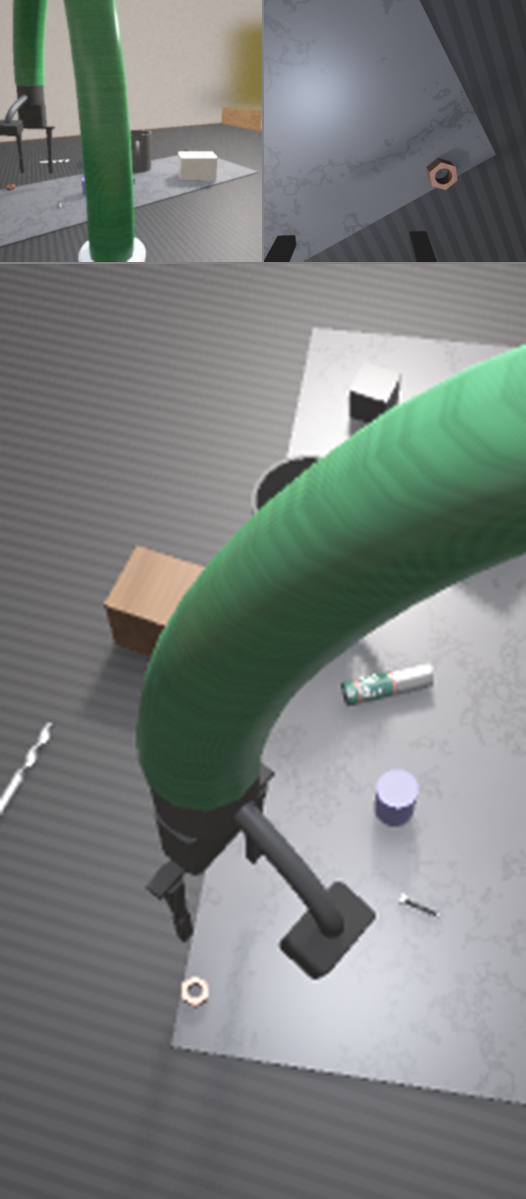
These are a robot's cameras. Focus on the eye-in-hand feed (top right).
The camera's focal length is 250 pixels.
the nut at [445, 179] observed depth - 15.8 centimeters
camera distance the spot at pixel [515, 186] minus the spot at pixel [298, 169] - 2.4 centimeters
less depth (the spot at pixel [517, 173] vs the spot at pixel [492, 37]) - the spot at pixel [492, 37]
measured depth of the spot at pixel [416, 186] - 16.2 centimeters
